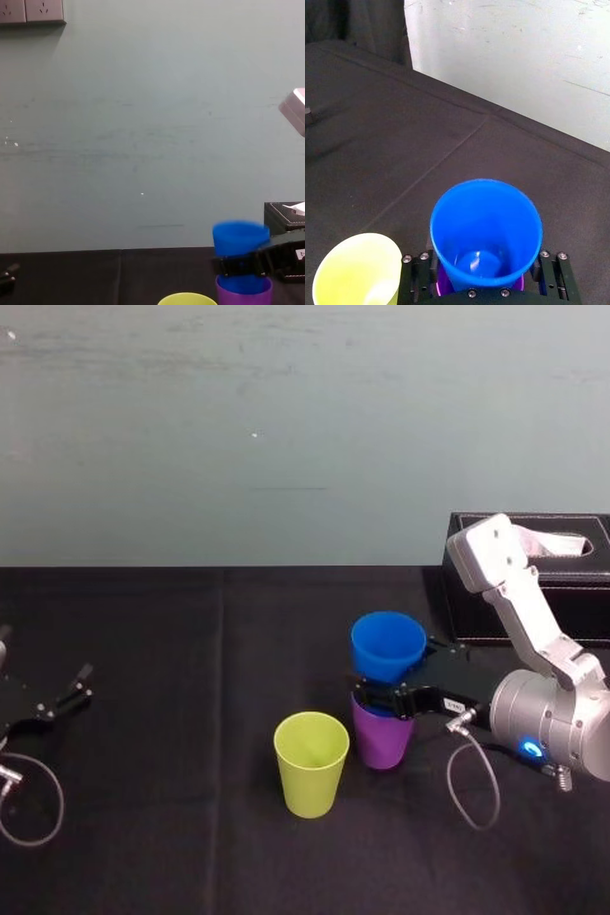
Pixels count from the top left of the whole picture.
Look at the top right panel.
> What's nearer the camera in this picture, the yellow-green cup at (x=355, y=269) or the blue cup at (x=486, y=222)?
The blue cup.
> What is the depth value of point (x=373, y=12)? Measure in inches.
29.9 inches.
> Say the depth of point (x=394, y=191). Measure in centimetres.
34.1 centimetres.
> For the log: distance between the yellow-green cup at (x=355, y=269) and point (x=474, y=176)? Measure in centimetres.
19.1 centimetres.
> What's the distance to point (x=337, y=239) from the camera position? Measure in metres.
0.293 metres.
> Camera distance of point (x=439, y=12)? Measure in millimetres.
797 millimetres.
